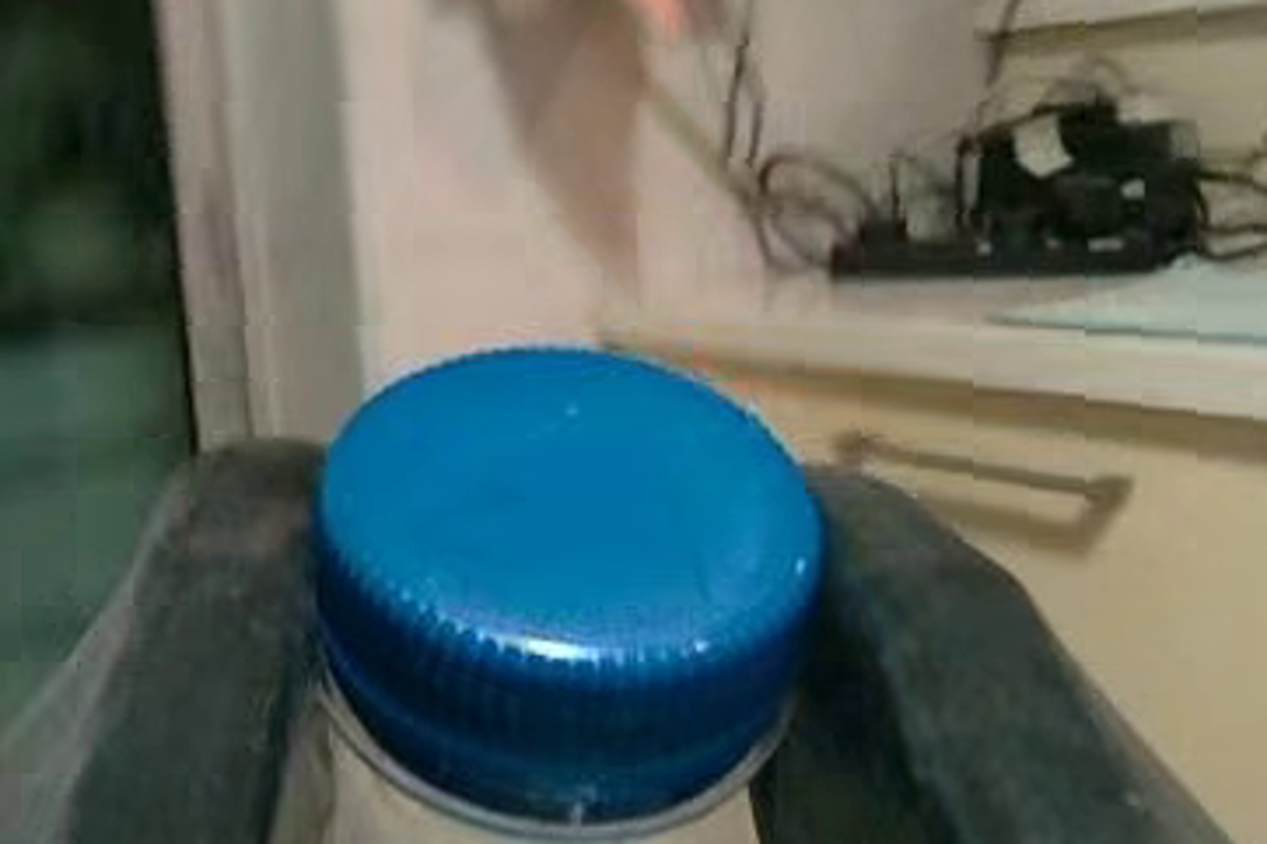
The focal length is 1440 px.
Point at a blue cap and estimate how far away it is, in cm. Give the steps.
Pixel: (572, 555)
Edge pixels: (320, 586), (813, 586)
Size in pixels = 813 - 320 = 493 px
Actual size ≈ 2.6 cm
Distance from the camera = focal length * actual size / size in pixels = 1440 * 2.6 / 493 = 7.6 cm
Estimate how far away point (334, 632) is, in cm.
7.7
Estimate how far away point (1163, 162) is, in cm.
111.7
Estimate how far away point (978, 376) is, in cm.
83.2
